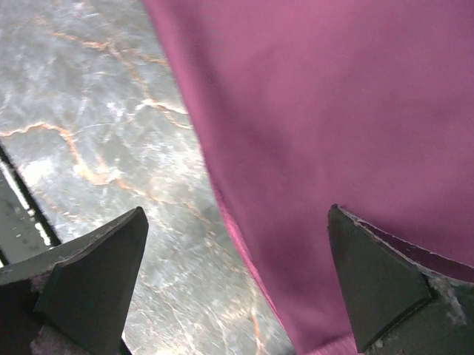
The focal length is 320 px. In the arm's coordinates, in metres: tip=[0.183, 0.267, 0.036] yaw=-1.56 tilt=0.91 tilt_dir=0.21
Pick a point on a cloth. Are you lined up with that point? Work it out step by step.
Cloth: at (371, 105)
Where the gripper would land if it went straight down: (250, 208)
Gap right in the image ≈ 0.063 m
Gap up in the image ≈ 0.052 m
Image right, in the arm's axes = (cos(yaw), sin(yaw)) = (cos(-1.56), sin(-1.56)) = (0.011, -1.000)
Image up, in the arm's axes = (-sin(yaw), cos(yaw)) = (1.000, 0.011)
Move = gap right * image right + gap up * image up = 0.063 * (0.011, -1.000) + 0.052 * (1.000, 0.011) = (0.053, -0.062) m
Goal = tip + move = (0.183, 0.267) + (0.053, -0.062) = (0.236, 0.205) m
Length of the move = sqrt(0.053^2 + (-0.062)^2) = 0.082 m
Lined up (within 0.02 m)? 0.082 >= 0.02, so no
